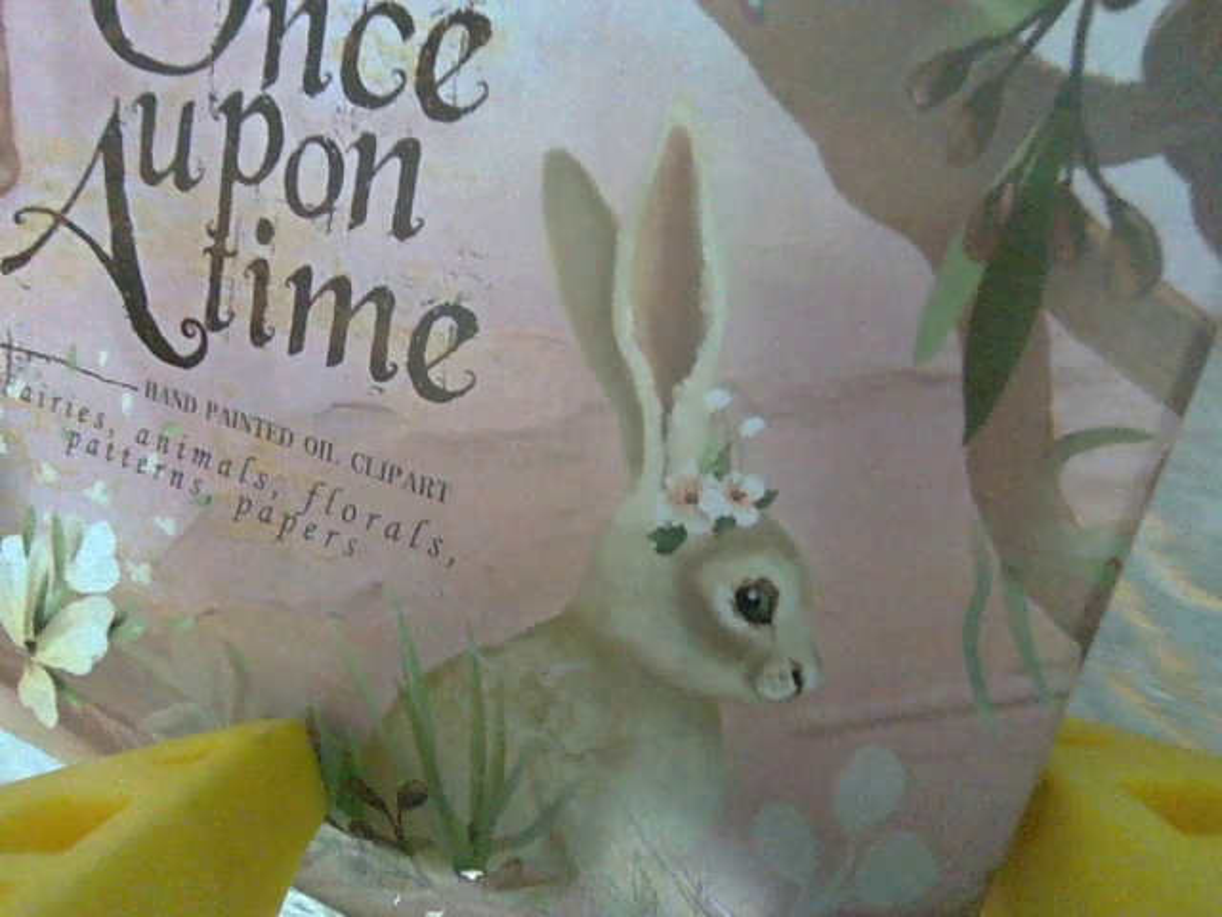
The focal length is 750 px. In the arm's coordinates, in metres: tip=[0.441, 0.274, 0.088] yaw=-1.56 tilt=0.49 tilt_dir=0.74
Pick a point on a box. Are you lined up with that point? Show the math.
Box: at (573, 383)
Where the gripper would land: (621, 741)
Error right in the image ~ 0.000 m
Error up in the image ~ 0.044 m
Image right, in the arm's axes = (cos(yaw), sin(yaw)) = (cos(-1.56), sin(-1.56)) = (0.011, -1.000)
Image up, in the arm's axes = (-sin(yaw), cos(yaw)) = (1.000, 0.011)
Move = error right * image right + error up * image up = 0.000 * (0.011, -1.000) + 0.044 * (1.000, 0.011) = (0.044, 0.000) m
Goal = tip + move = (0.441, 0.274) + (0.044, 0.000) = (0.485, 0.274) m
Distance to move = sqrt(0.044**2 + 0.000**2) = 0.044 m
Lined up (within 0.02 m)? 0.044 >= 0.02, so no
